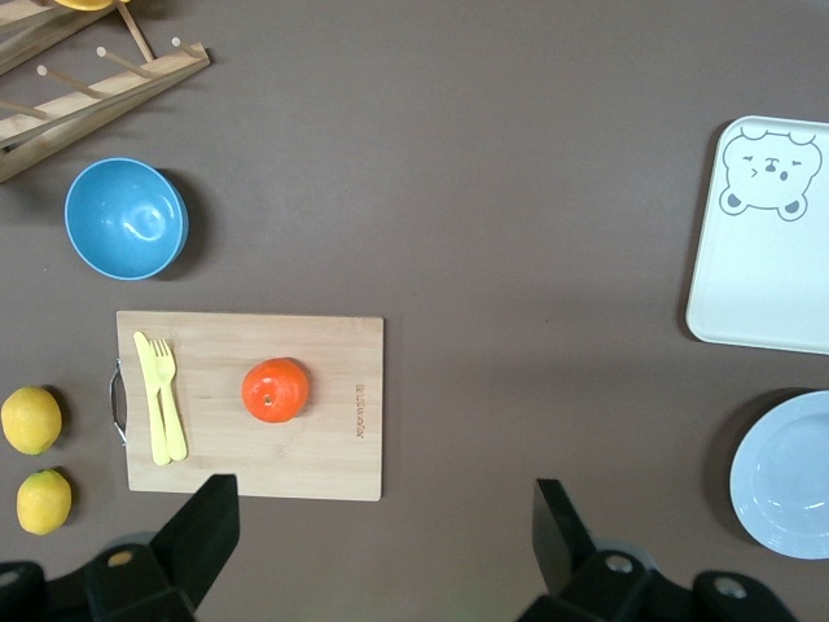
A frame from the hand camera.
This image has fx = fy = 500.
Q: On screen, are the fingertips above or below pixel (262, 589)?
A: Above
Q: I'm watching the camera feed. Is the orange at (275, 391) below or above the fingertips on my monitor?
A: Above
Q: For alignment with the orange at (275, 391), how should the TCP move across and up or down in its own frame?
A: Left: 153 mm; down: 59 mm
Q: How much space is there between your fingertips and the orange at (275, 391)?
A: Around 433 mm
